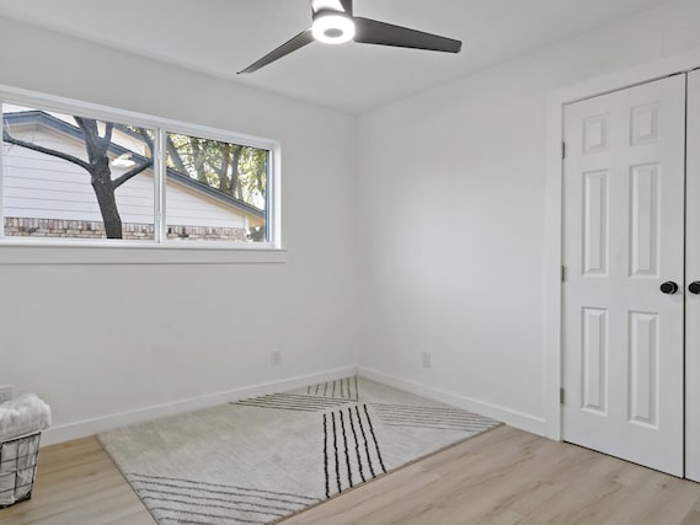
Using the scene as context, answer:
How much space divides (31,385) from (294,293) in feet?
6.21

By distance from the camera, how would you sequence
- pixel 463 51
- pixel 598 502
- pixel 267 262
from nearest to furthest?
pixel 598 502 < pixel 463 51 < pixel 267 262

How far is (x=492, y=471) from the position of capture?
7.74 ft

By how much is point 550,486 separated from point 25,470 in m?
2.52

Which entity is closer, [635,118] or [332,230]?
[635,118]

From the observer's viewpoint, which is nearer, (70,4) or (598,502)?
(598,502)

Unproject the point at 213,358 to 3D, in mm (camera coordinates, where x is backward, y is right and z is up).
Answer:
(-3395, -1034, -728)

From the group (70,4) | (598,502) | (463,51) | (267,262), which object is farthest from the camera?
(267,262)

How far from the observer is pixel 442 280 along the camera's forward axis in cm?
348

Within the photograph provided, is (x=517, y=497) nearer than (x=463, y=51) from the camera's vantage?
Yes

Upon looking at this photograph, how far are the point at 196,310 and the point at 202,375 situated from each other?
1.62 feet

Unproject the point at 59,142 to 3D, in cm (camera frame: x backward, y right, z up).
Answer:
(-289, -185, 77)

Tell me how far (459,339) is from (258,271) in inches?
66.5

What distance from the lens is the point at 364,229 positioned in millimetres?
4212

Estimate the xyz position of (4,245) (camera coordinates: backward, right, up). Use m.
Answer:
(-2.58, -1.96, 0.10)

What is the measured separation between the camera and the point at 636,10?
7.67ft

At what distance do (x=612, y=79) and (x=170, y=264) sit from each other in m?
3.05

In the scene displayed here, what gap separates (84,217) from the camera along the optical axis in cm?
296

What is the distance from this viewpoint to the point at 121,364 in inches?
118

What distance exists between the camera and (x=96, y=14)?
2.51 metres

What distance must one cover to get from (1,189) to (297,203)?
6.54ft

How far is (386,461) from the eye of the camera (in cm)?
248

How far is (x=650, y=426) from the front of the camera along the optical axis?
234 centimetres
